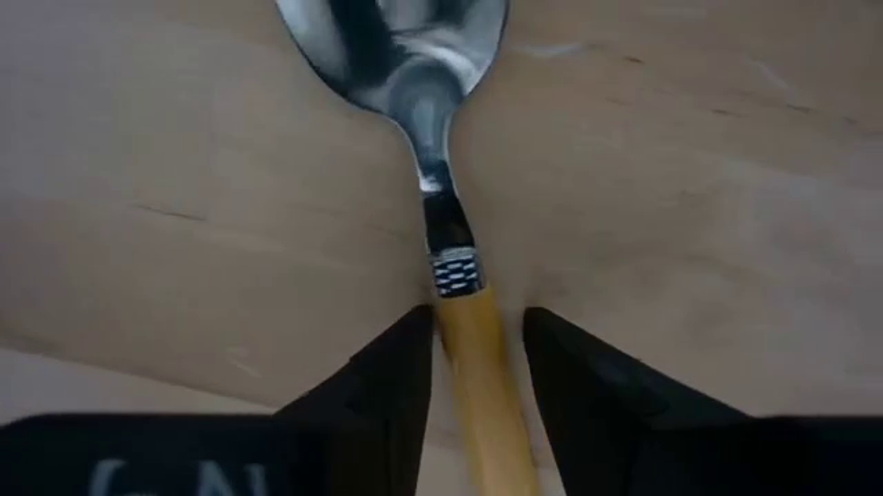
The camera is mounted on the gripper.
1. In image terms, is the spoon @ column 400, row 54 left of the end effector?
yes
